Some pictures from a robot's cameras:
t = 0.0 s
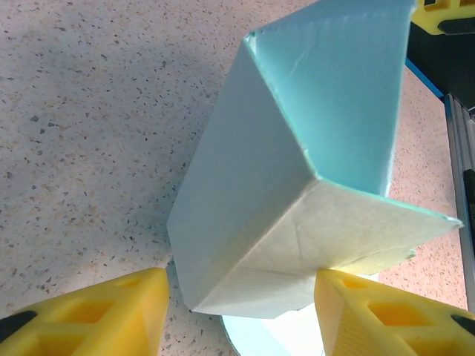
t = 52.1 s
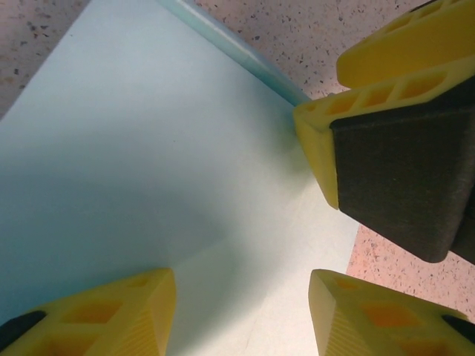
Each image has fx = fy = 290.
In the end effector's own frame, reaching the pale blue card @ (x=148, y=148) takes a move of 1.2 inches left, 1.5 inches up and 0.8 inches forward.
